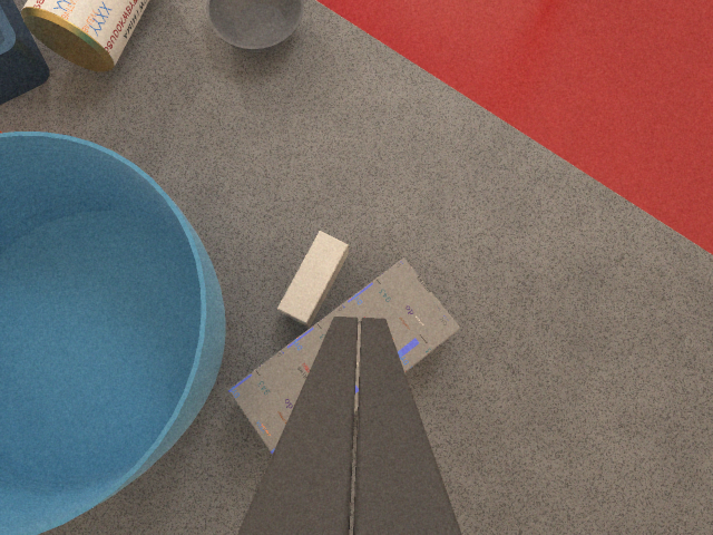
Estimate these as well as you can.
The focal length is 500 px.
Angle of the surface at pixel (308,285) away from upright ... 90 degrees
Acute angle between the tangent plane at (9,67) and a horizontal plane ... 90 degrees
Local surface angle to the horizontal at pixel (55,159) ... 85 degrees
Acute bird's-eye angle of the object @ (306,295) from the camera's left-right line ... 63 degrees
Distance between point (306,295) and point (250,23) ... 0.268 meters
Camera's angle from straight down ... 12 degrees
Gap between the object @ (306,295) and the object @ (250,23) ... 0.171 meters
